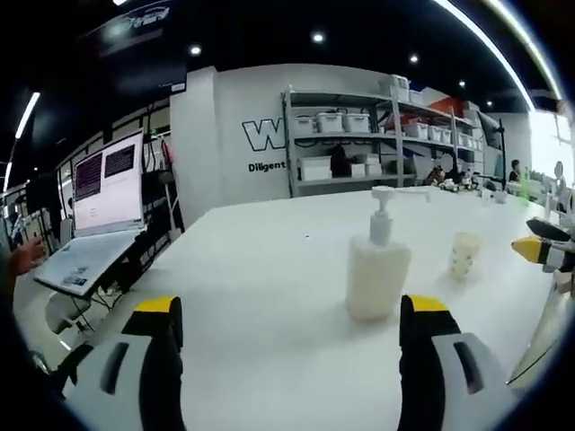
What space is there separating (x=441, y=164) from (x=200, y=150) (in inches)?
130.72

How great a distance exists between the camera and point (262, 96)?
8.426 feet

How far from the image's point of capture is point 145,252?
1.741 m

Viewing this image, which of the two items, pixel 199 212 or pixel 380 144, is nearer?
pixel 199 212

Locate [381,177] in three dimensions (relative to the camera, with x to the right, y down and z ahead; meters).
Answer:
(1.305, -0.548, 2.511)

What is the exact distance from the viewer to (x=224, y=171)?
9.152 feet

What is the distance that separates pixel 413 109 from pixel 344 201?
307.0cm

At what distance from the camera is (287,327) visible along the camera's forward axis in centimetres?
24.9

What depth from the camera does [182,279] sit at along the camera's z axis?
1.245 ft

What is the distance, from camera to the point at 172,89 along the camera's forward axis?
284 millimetres

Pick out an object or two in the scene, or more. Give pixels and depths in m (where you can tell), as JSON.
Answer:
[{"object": "pump bottle", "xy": [377, 269], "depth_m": 0.217}, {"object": "paper cup", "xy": [464, 254]}, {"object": "open laptop", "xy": [94, 215]}, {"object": "white counter", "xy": [260, 269], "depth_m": 0.416}]

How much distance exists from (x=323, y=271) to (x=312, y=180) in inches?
82.45

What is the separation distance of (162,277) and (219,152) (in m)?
2.600

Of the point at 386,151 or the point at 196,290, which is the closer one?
the point at 196,290

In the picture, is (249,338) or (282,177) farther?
(282,177)

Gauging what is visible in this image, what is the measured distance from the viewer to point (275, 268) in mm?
417

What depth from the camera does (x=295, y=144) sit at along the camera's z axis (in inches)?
111.71

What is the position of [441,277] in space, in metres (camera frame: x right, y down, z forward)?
(0.309, 0.128, 0.285)
